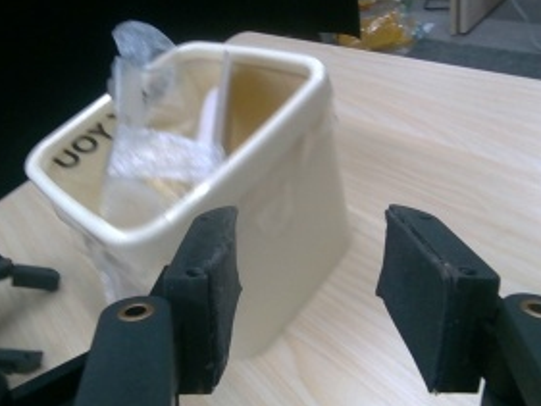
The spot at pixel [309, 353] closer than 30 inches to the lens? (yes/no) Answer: yes
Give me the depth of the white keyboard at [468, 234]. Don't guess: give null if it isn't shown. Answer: null
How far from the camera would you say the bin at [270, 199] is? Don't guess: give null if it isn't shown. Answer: 9.0 inches
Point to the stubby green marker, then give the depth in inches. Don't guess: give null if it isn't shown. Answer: null
